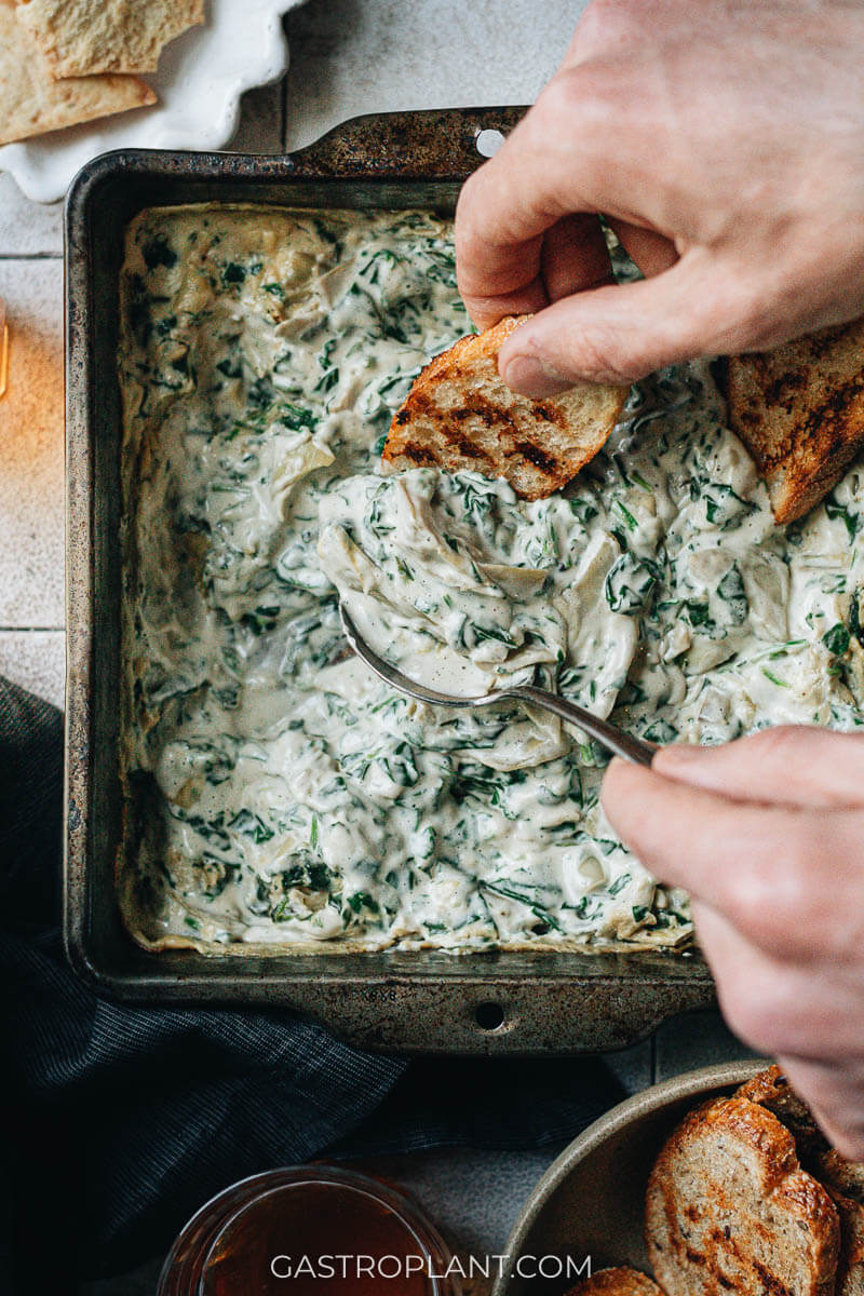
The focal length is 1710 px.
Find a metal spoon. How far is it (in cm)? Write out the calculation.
Location: (518, 691)
Endpoints: (345, 636), (656, 751)
Size in pixels = sqrt((656 - 345)^2 + (751 - 636)^2) = 332 px
Real size: about 8.6 cm
Depth = focal length * real size / size in pixels = 1710 * 8.6 / 332 = 44.3 cm
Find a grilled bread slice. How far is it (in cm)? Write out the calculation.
Location: (498, 419)
Endpoints: (396, 410), (609, 432)
Size in pixels = sqrt((609 - 396)^2 + (432 - 410)^2) = 214 px
Real size: about 5.7 cm
Depth = focal length * real size / size in pixels = 1710 * 5.7 / 214 = 45.5 cm
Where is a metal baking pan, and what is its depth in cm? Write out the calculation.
Location: (91, 905)
Endpoints: (162, 153), (376, 1048)
Size in pixels = sqrt((376 - 162)^2 + (1048 - 153)^2) = 920 px
Real size: about 24.0 cm
Depth = focal length * real size / size in pixels = 1710 * 24.0 / 920 = 44.6 cm
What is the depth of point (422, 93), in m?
0.517
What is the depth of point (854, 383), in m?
0.441
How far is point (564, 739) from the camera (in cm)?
46.9
